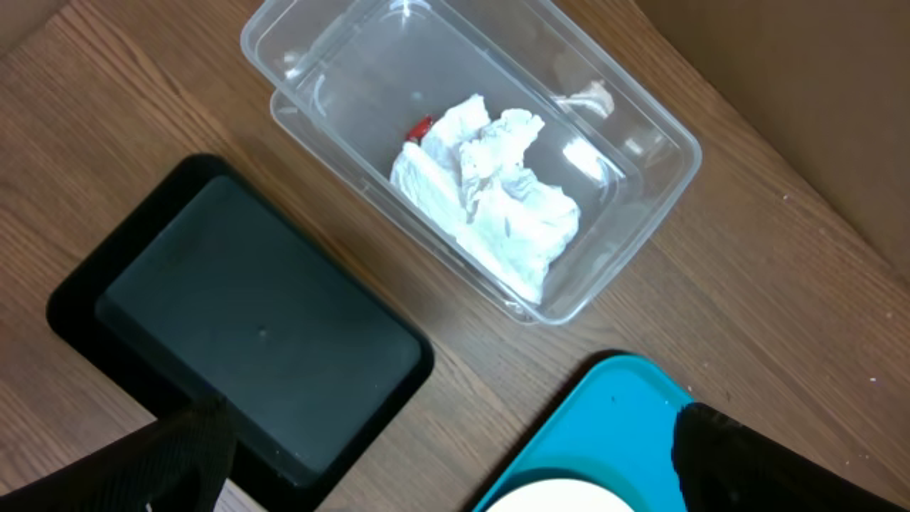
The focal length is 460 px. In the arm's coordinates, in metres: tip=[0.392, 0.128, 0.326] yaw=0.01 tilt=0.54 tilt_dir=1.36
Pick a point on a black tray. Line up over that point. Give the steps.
Black tray: at (206, 307)
Where the gripper would land: (409, 319)
Error right in the image ≈ -0.177 m
Error up in the image ≈ 0.011 m
Image right, in the arm's axes = (cos(yaw), sin(yaw)) = (cos(0.01), sin(0.01)) = (1.000, 0.010)
Image up, in the arm's axes = (-sin(yaw), cos(yaw)) = (-0.010, 1.000)
Move = error right × image right + error up × image up = -0.177 × (1.000, 0.010) + 0.011 × (-0.010, 1.000) = (-0.177, 0.009) m
New position = tip + move = (0.392, 0.128) + (-0.177, 0.009) = (0.215, 0.137) m
Length of the move = √((-0.177)² + 0.009²) = 0.177 m
Already lined up (within 0.02 m)? 0.177 ≥ 0.02, so no
